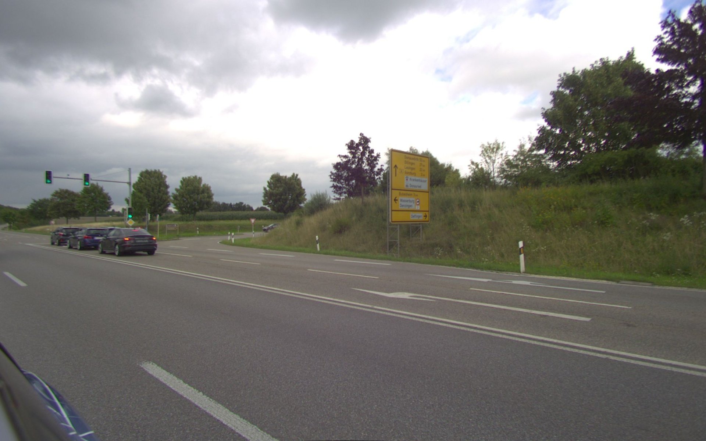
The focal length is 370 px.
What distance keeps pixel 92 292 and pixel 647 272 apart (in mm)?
16380

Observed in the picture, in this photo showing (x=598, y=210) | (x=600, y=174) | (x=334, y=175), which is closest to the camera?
(x=598, y=210)

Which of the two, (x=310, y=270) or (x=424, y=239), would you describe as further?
(x=424, y=239)

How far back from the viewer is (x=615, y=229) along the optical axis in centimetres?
1514

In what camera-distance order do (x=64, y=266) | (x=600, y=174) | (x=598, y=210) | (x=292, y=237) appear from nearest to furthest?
(x=64, y=266)
(x=598, y=210)
(x=600, y=174)
(x=292, y=237)

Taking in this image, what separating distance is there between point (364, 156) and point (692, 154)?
20.3 metres

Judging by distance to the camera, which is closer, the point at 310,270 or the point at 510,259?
the point at 310,270

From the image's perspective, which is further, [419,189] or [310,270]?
[419,189]

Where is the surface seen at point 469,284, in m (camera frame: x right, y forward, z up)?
(3.25, 9.80, -1.69)

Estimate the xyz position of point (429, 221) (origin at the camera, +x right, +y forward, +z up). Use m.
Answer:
(4.92, 21.99, -0.11)

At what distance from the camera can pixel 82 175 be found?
3620cm

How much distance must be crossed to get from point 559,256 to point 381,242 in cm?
1037

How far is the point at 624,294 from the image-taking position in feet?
27.1

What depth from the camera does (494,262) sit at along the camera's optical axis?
1571 cm

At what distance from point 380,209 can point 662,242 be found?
1700 centimetres

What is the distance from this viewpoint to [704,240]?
12.9 metres

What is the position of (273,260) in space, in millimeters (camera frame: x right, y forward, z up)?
(-3490, 17268, -1879)

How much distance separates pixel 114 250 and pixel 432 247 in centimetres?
1661

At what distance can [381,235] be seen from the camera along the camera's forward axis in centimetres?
2379

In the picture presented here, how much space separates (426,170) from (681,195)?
11496 millimetres

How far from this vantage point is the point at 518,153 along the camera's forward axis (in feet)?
94.3

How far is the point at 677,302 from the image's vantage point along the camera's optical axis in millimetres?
7519

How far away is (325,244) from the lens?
89.6ft
